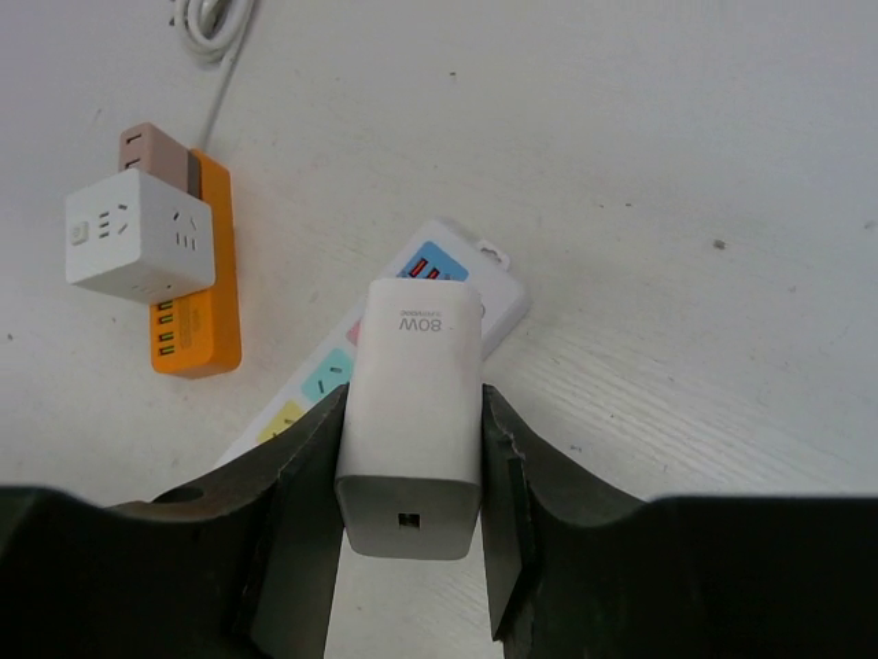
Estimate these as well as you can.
<question>From this view, does the white charger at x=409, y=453 appear narrower than 50 millimetres? Answer in JSON.</question>
<answer>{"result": true}</answer>
<question>Express, in the camera's frame, the shift needed to bring the white cube adapter at x=139, y=234 to the location of the power strip at x=441, y=253: left/right, up/down, forward/back. [mm] Use signs: + is left and down and forward. Answer in JSON.</question>
<answer>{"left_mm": -169, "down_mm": 7, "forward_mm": 30}</answer>
<question>right or left: where does the white charger have to go to get to the white cube adapter? Answer in JSON.</question>
<answer>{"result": "left"}</answer>
<question>So to get the power strip to the white charger, are we moving it closer to the camera or farther from the camera? Answer in JSON.</question>
<answer>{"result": "closer"}</answer>
<question>If you start at the power strip and move toward the white charger in the picture, do you go down or up? Answer in JSON.</question>
<answer>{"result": "down"}</answer>
